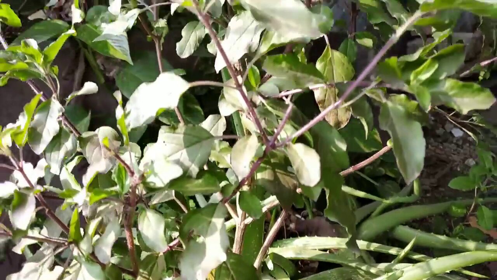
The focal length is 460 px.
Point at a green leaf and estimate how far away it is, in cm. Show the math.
Position in the image: (404, 135)
Edges: (392, 97), (415, 177)
Apparent size = sqrt((415 - 392)**2 + (177 - 97)**2) = 83 px
True size ~ 5.0 cm
Depth = focal length * true size / apparent size = 460 * 5.0 / 83 = 27.7 cm
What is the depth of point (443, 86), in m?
0.27
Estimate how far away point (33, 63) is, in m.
0.37
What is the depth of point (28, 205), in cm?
32.8
